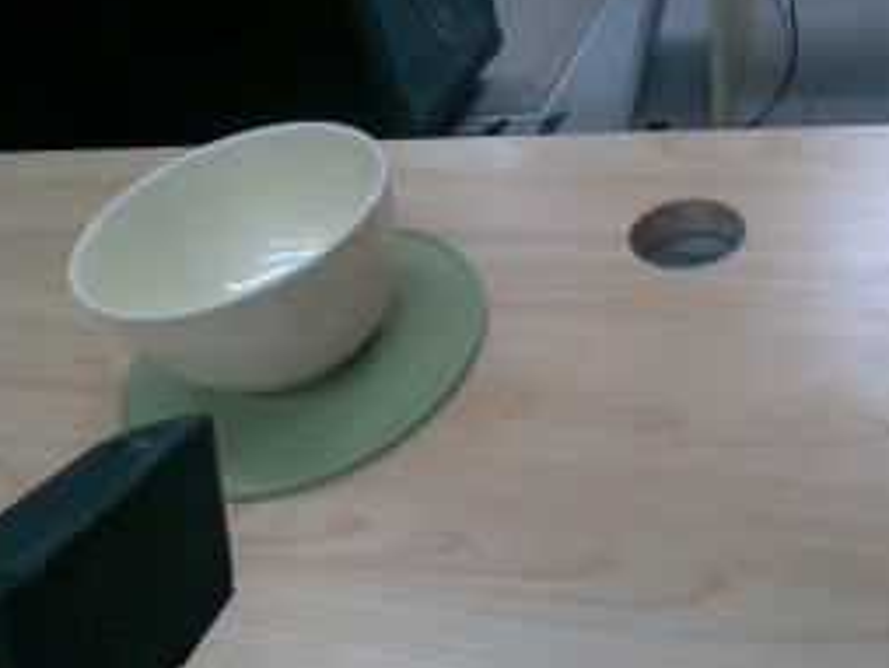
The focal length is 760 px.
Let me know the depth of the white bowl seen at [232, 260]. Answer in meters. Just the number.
0.340

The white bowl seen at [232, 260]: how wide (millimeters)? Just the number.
119

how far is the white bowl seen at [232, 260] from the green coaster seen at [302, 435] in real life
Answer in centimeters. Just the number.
10.5

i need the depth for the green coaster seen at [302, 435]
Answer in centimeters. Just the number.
28.4

